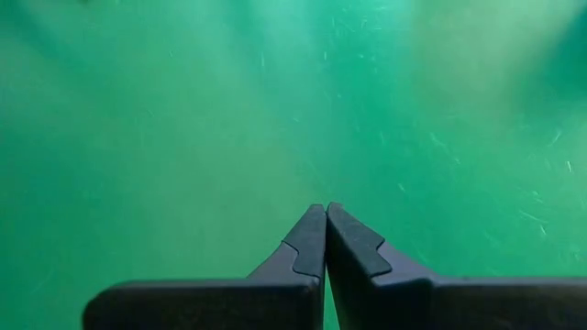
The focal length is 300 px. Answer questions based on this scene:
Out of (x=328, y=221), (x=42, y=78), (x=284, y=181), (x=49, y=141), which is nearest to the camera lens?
(x=328, y=221)

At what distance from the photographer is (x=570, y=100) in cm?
25.4

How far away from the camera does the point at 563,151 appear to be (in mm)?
239

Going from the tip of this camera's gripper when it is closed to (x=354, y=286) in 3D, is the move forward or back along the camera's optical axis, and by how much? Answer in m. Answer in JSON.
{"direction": "back", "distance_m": 0.041}

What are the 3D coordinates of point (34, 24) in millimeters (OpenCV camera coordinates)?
(-311, -167, 348)

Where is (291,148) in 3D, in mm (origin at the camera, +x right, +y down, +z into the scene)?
(-6, -15, 261)

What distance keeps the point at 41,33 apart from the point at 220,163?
0.285 meters

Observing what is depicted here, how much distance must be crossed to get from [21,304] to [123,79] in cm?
21.5

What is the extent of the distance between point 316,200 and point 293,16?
0.200 meters

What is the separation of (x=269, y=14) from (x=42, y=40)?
10.33 inches

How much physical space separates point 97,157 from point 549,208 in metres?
0.384

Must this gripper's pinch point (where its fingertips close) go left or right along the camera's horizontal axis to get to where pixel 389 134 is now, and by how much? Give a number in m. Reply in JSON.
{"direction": "right", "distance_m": 0.068}

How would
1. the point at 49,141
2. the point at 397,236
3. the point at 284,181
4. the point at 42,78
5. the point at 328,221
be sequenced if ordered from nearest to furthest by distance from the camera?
the point at 328,221
the point at 397,236
the point at 284,181
the point at 49,141
the point at 42,78

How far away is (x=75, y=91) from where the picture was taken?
0.306m

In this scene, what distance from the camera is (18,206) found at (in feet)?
0.868

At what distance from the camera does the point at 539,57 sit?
0.890 feet

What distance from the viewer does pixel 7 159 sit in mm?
284

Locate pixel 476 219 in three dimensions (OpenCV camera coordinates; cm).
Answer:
(13.6, 4.1, 22.6)

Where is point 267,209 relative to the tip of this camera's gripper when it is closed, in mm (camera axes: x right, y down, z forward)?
(-36, 17, 134)

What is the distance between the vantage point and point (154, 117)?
0.936ft

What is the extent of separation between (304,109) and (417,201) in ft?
0.409

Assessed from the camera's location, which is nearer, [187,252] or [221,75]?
[187,252]

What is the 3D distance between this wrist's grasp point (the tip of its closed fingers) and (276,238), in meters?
0.134

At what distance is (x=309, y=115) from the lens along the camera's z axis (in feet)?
0.887

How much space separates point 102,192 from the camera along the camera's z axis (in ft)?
0.860

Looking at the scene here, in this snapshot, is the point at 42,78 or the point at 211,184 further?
the point at 42,78

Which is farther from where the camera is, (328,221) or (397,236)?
(397,236)
